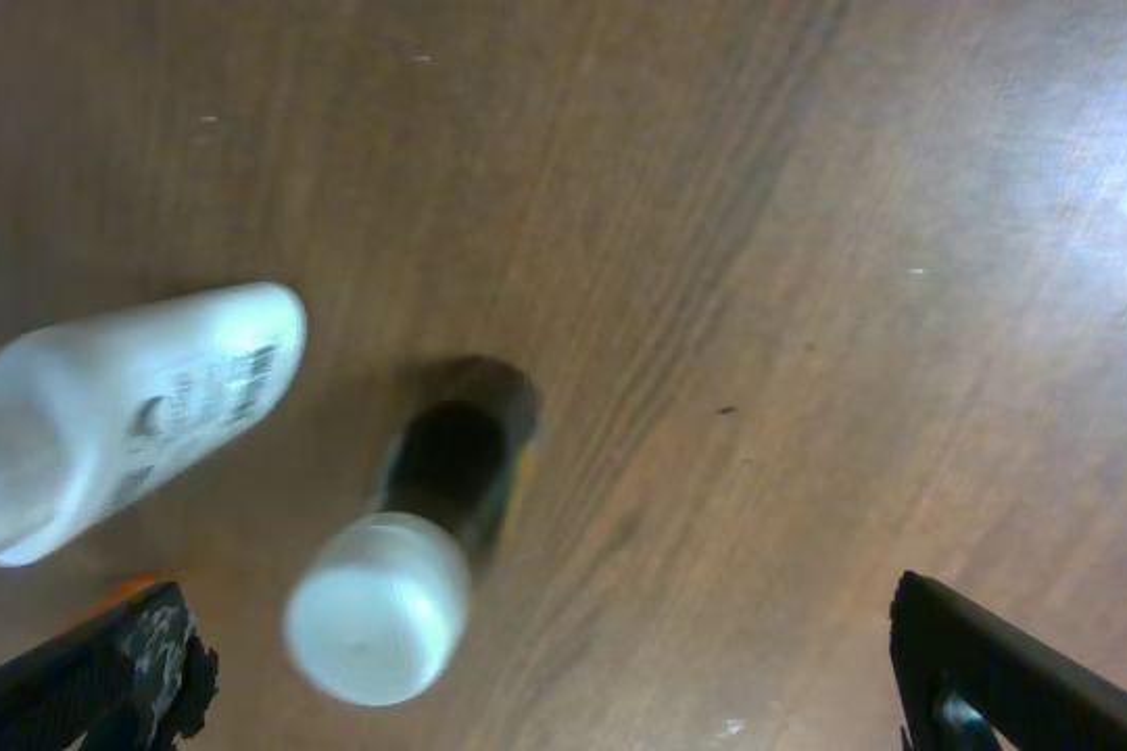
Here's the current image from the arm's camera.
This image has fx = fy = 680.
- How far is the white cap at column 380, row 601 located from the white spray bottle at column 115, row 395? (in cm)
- 7.5 cm
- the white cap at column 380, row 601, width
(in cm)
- 2.8 cm
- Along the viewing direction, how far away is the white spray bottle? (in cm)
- 14.1 cm
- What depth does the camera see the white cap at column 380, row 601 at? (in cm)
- 11.5 cm
